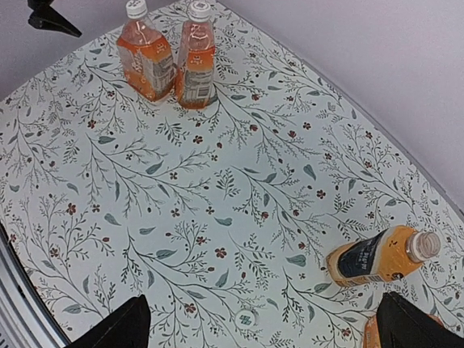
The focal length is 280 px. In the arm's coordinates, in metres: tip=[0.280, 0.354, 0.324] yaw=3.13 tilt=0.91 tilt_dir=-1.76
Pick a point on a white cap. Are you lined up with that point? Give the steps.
White cap: pixel (135, 7)
Spot straight below the gripper: (217, 301)
Error right in the picture: about -0.151 m
Error up in the picture: about 0.360 m
Picture right, in the arm's axes = (cos(yaw), sin(yaw)) = (cos(3.13), sin(3.13)) = (-1.000, 0.012)
Picture up, in the arm's axes = (-sin(yaw), cos(yaw)) = (-0.012, -1.000)
Move = error right * picture right + error up * picture up = -0.151 * (-1.000, 0.012) + 0.360 * (-0.012, -1.000) = (0.147, -0.362) m
Goal = tip + move = (0.280, 0.354) + (0.147, -0.362) = (0.427, -0.008) m
Length of the move = sqrt(0.147^2 + (-0.362)^2) = 0.391 m
Lined up (within 0.02 m)? 0.391 >= 0.02, so no
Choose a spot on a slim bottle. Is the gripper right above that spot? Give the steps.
Slim bottle: pixel (385, 258)
Spot straight below the gripper: (217, 301)
Error right in the picture: about 0.172 m
Error up in the picture: about 0.037 m
Picture right, in the arm's axes = (cos(yaw), sin(yaw)) = (cos(3.13), sin(3.13)) = (-1.000, 0.012)
Picture up, in the arm's axes = (-sin(yaw), cos(yaw)) = (-0.012, -1.000)
Move = error right * picture right + error up * picture up = 0.172 * (-1.000, 0.012) + 0.037 * (-0.012, -1.000) = (-0.172, -0.035) m
Goal = tip + move = (0.280, 0.354) + (-0.172, -0.035) = (0.108, 0.319) m
Length of the move = sqrt((-0.172)^2 + (-0.035)^2) = 0.176 m
Lined up (within 0.02 m)? 0.176 >= 0.02, so no
